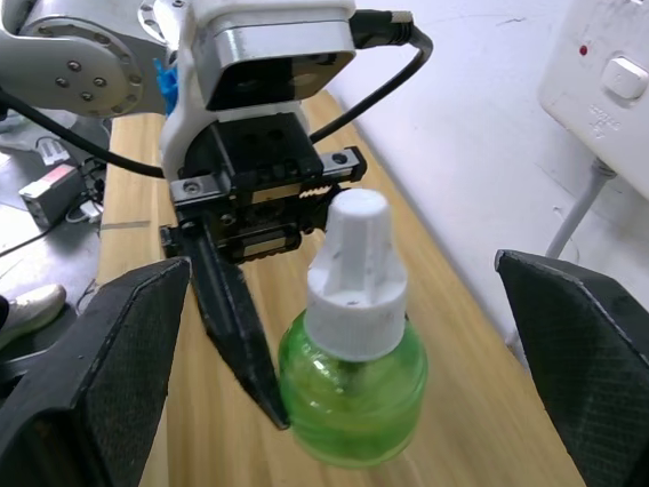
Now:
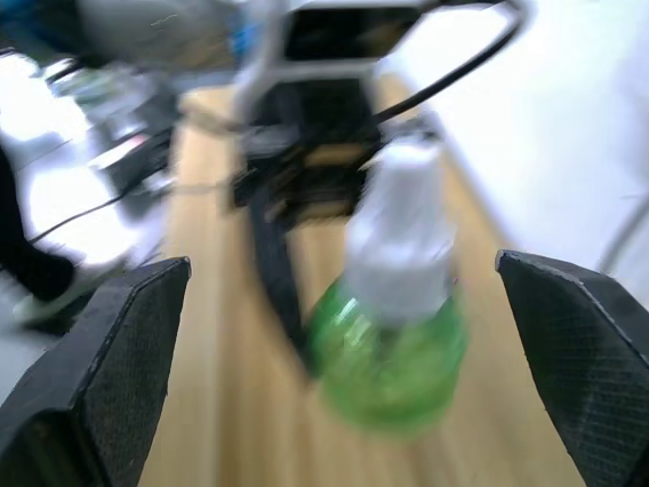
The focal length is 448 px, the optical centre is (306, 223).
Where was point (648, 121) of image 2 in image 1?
[569, 136]
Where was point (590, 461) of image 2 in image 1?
on the gripper
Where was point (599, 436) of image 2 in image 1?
on the gripper
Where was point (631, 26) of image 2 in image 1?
[545, 45]
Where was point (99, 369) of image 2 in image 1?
on the gripper
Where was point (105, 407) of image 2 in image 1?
on the gripper
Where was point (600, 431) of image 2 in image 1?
on the gripper
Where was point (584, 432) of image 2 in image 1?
on the gripper
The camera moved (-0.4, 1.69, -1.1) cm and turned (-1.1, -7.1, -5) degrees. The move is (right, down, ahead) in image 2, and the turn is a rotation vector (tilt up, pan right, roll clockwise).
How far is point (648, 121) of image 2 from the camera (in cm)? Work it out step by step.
In image 1: (569, 136)
Lens distortion: too large to triangulate
Depth ≈ 25.4 cm
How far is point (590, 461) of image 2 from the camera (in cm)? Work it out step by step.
In image 1: it moves with the camera, so can't triangulate
Depth ≈ 7.1 cm
